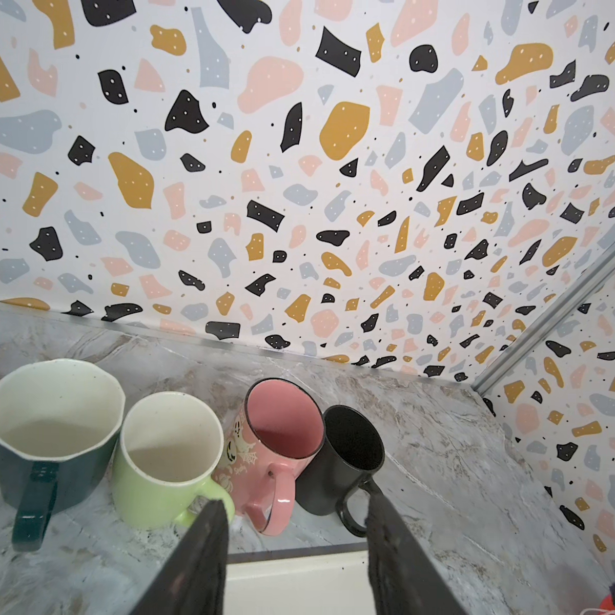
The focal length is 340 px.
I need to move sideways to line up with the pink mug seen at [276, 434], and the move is 0.9 inches to the left.
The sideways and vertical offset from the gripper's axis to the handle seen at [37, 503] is 6.4 inches to the left and 4.1 inches down.
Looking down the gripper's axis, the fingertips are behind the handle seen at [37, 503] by 3.4 inches.
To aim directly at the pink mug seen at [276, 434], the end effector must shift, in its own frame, down.
